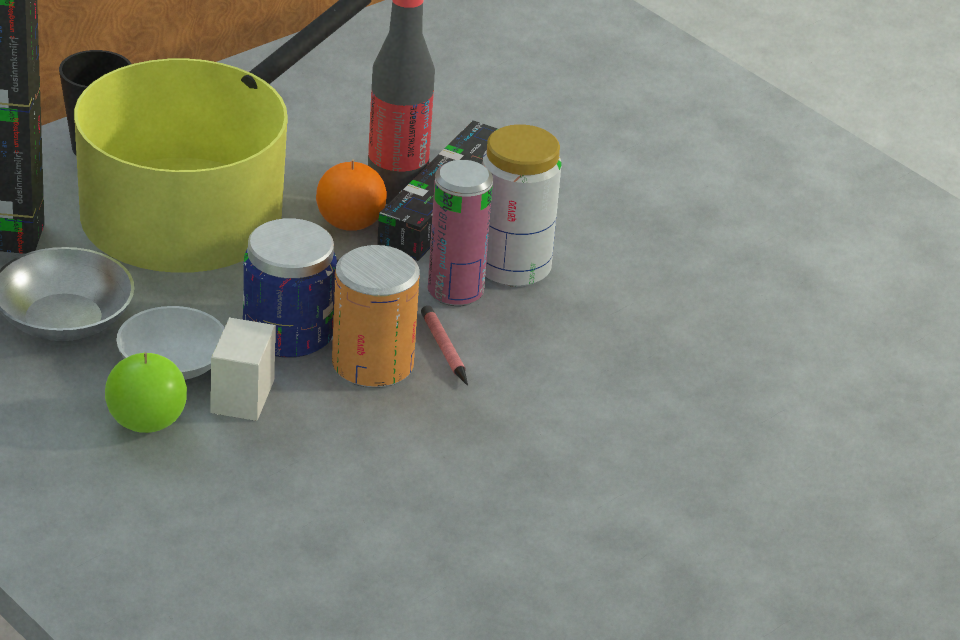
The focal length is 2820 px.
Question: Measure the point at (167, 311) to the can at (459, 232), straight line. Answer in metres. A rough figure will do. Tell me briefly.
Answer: Approximately 0.3 m.

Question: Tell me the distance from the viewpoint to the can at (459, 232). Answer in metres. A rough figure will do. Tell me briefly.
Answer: Close to 2.6 m.

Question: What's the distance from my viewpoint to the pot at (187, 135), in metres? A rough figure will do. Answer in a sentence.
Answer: I'd estimate 2.8 m.

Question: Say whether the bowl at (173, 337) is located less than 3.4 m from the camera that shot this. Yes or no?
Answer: Yes.

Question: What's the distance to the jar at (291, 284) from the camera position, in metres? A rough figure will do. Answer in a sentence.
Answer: I'd estimate 2.5 m.

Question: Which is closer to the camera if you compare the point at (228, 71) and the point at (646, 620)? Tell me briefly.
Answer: The point at (646, 620), by the look of it.

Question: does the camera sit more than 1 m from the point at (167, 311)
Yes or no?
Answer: Yes.

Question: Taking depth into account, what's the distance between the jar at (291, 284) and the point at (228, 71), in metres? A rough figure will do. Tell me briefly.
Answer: roughly 0.3 m

